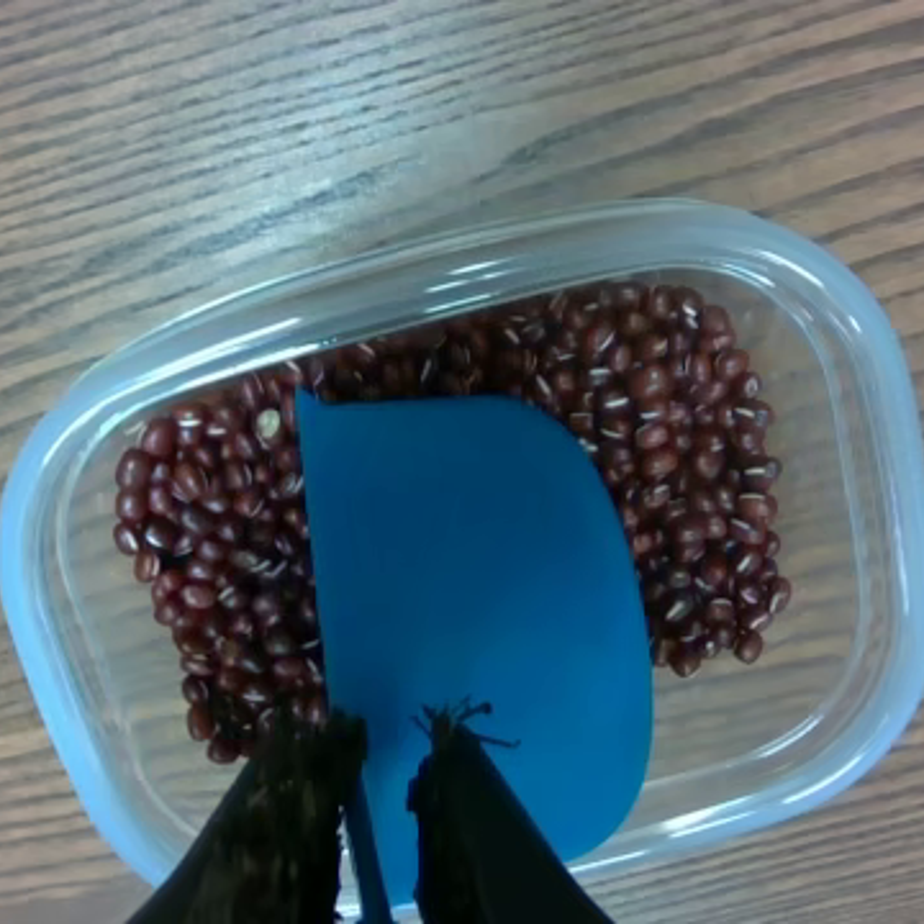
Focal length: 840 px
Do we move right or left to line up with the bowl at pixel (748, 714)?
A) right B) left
A)
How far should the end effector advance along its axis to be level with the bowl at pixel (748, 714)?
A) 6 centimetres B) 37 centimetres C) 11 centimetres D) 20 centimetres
C)
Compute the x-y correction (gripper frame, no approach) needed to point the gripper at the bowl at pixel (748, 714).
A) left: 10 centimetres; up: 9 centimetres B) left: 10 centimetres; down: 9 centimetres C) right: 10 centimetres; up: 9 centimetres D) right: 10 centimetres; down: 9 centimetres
D)
